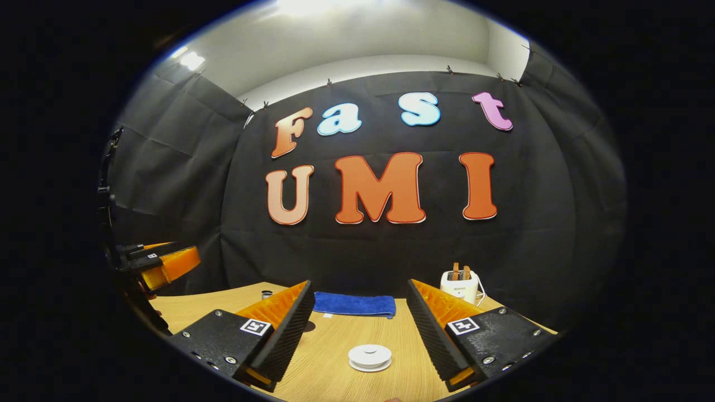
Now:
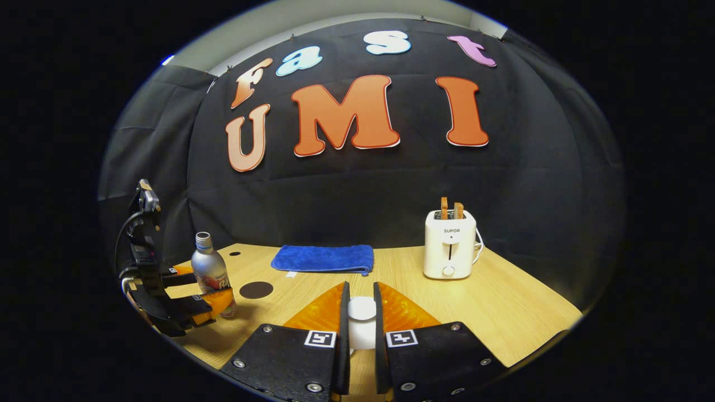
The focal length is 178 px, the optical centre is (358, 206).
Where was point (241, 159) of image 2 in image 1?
[281, 212]
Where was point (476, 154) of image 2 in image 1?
[486, 224]
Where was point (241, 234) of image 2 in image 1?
[271, 275]
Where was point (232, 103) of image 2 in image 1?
[272, 152]
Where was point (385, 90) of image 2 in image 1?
[417, 169]
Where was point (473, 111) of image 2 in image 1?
[487, 186]
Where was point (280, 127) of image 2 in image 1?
[322, 190]
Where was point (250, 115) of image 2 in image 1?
[293, 172]
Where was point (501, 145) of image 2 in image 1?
[508, 214]
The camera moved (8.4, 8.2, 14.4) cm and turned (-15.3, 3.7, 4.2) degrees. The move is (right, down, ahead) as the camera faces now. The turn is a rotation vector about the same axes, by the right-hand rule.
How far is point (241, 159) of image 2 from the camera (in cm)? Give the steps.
Match in image 1: (281, 212)
Lens distortion: too large to triangulate
Depth ≈ 64.7 cm
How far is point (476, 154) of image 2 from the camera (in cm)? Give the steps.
Match in image 1: (486, 224)
Lens distortion: too large to triangulate
Depth ≈ 47.1 cm
